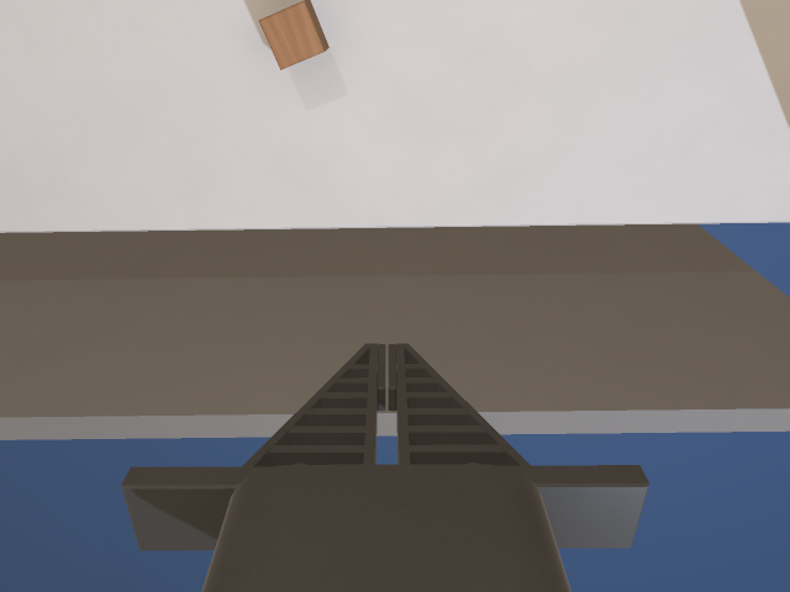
How far must the jaws travel forward to reach the level of the block (mm)? Leave out the unit. 263
How far must the jaws travel forward to reach the level of pixel 149,410 (mm)? Leave out the unit. 167
How far must the jaws travel forward to reach the level of pixel 583,12 (mm)? Leave out the unit. 293
How far must the jaws travel forward to reach the level of pixel 538,136 (mm)? Leave out the unit. 295
To center the block on the gripper's axis, what sideways and vertical motion is required (mm)? left by 59 and up by 75
how far should the hand go to the side and up or down to be in front of pixel 149,410
Give it in mm. left by 162 and down by 153
